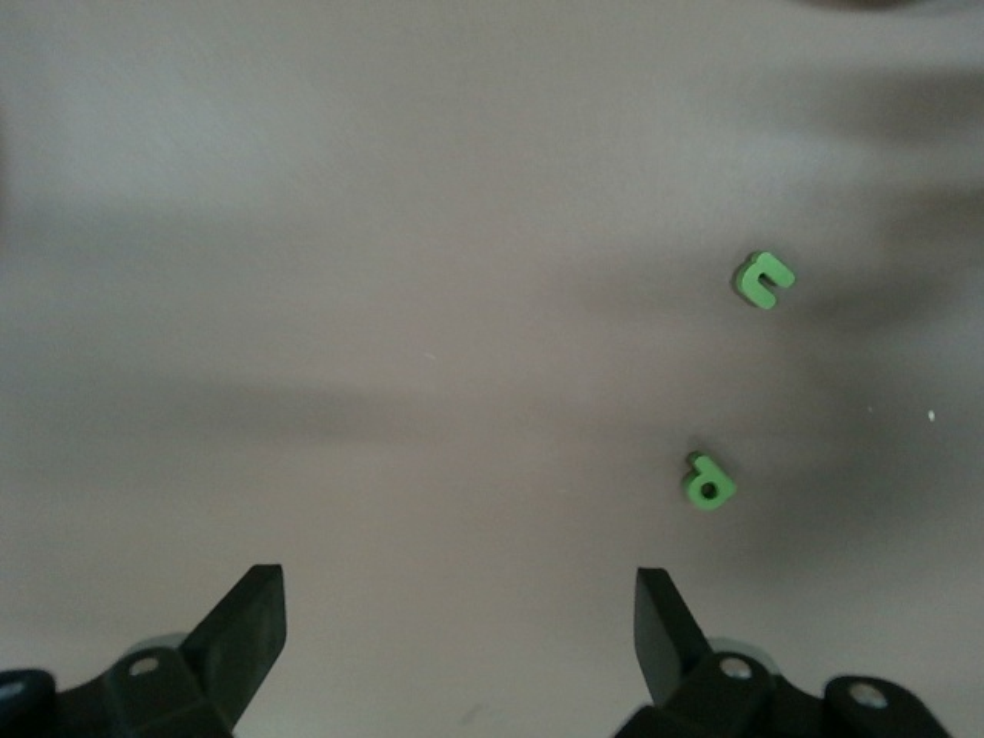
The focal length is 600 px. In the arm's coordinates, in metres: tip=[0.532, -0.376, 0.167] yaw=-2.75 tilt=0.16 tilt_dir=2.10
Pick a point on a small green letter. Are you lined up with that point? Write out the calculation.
Small green letter: pixel (709, 488)
Where the gripper would land: (471, 411)
Gap right in the image ≈ 0.136 m
Gap up in the image ≈ -0.050 m
Image right, in the arm's axes = (cos(yaw), sin(yaw)) = (cos(-2.75), sin(-2.75)) = (-0.924, -0.382)
Image up, in the arm's axes = (-sin(yaw), cos(yaw)) = (0.382, -0.924)
Move = gap right × image right + gap up × image up = 0.136 × (-0.924, -0.382) + (-0.050) × (0.382, -0.924) = (-0.145, -0.006) m
Target = tip + move = (0.532, -0.376) + (-0.145, -0.006) = (0.387, -0.382) m
Length of the move = √((-0.145)² + (-0.006)²) = 0.145 m
Lined up (within 0.02 m)? 0.145 ≥ 0.02, so no
